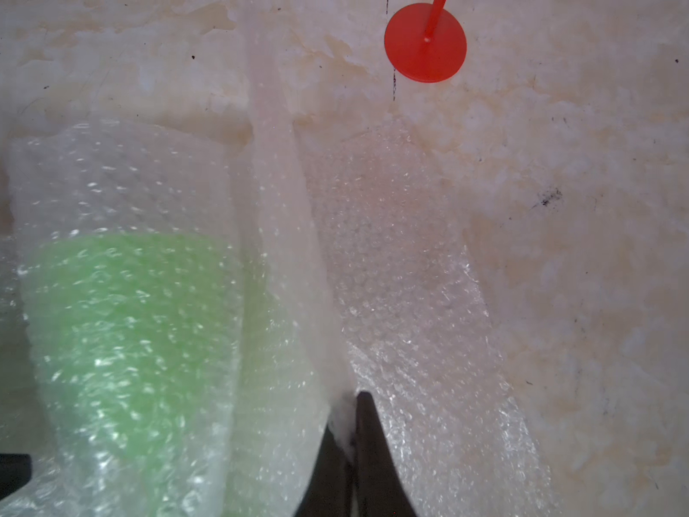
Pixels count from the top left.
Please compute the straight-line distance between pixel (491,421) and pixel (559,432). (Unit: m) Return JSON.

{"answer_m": 0.053}

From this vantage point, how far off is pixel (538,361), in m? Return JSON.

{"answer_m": 0.224}

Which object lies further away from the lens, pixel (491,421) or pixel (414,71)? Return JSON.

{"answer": "pixel (414,71)"}

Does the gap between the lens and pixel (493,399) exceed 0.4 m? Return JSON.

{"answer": false}

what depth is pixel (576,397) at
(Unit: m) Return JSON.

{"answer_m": 0.221}

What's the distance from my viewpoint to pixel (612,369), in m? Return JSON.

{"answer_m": 0.226}

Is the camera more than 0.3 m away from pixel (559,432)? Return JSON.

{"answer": false}

